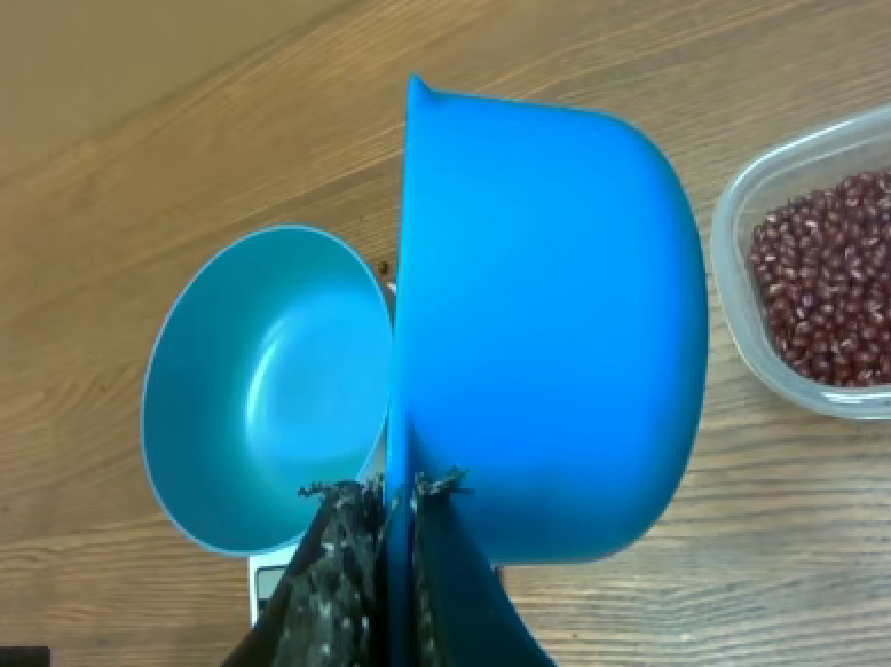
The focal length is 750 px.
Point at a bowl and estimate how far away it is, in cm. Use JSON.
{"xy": [264, 404], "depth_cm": 44.9}
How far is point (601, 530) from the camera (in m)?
0.102
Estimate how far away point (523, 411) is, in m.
0.095
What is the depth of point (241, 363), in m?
0.450
